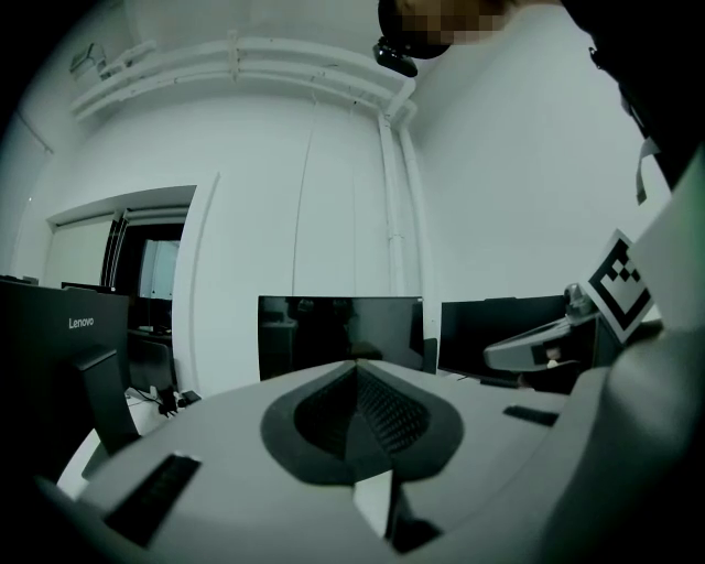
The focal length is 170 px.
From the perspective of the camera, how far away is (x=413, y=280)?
958mm

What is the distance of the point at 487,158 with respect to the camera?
29.20 inches

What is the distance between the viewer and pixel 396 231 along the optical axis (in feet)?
2.877

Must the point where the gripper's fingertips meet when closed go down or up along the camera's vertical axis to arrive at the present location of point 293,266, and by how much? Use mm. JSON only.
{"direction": "up", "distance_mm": 125}

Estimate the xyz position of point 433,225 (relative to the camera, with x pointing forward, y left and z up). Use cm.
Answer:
(110.3, -57.5, 40.7)

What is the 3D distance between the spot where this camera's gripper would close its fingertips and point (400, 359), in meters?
0.571

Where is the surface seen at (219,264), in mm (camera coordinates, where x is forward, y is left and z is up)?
(624, 600, 74)

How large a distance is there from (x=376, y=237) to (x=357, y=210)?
18.7 centimetres

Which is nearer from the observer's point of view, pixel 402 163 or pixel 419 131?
pixel 402 163

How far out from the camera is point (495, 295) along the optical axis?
0.752 m

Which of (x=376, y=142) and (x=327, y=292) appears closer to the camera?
(x=327, y=292)

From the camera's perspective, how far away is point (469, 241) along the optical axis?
907 millimetres

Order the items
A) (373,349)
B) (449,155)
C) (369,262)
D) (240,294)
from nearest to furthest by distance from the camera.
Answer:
(373,349) → (240,294) → (369,262) → (449,155)

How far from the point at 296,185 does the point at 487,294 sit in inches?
47.93

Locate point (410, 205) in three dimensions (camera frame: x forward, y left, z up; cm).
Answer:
(105.0, -38.7, 52.2)

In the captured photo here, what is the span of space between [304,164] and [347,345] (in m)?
0.976

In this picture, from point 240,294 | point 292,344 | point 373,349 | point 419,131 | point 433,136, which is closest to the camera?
point 292,344

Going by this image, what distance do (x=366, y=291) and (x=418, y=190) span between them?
2.593 ft

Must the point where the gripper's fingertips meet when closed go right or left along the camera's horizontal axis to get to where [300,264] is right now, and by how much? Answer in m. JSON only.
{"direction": "left", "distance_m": 0.260}

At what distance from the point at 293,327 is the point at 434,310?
742 mm

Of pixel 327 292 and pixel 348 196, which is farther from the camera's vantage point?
pixel 348 196

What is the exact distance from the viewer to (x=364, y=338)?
566 millimetres

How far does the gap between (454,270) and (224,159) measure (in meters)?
1.559

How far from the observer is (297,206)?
0.786 meters

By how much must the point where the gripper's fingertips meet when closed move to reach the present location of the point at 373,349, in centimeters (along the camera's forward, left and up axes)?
(46.0, -6.4, -19.3)

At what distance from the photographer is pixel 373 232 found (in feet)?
3.035

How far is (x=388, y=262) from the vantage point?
93.0cm
